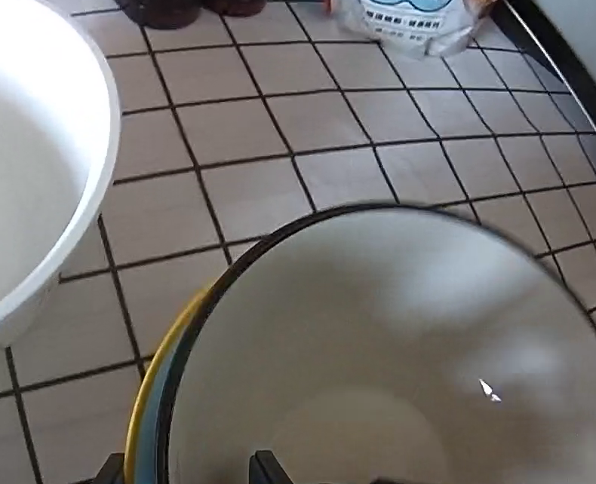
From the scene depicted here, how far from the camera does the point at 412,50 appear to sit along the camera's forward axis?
0.338m

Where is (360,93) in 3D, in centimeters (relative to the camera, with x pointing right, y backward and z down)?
(3.7, -31.2, -8.4)

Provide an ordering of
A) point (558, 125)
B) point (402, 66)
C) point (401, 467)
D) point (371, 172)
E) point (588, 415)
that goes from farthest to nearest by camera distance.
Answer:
point (558, 125)
point (402, 66)
point (371, 172)
point (401, 467)
point (588, 415)

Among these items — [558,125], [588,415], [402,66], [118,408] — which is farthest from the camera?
[558,125]

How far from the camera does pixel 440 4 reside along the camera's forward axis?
30.0 cm

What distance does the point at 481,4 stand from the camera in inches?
12.46

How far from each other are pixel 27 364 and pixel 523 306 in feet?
0.568

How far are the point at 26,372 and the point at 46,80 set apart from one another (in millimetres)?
107

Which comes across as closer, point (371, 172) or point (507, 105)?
point (371, 172)

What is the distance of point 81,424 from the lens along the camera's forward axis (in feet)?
0.607

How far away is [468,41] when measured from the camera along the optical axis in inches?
14.28

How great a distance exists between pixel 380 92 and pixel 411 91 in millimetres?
23

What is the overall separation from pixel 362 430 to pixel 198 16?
0.241 meters

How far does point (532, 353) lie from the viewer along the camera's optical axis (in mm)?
164

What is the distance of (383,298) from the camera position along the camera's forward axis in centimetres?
16.5

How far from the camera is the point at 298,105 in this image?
0.957 feet

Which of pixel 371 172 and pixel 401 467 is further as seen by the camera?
pixel 371 172

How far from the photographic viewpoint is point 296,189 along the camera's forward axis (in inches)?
10.43

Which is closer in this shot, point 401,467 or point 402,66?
point 401,467

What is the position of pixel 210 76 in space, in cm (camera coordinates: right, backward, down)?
(-4.2, -28.2, -8.6)

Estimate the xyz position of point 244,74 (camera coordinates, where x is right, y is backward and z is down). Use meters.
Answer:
(-0.026, -0.291, -0.089)

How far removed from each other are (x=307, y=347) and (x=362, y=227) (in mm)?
37

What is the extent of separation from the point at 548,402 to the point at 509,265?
0.045 meters
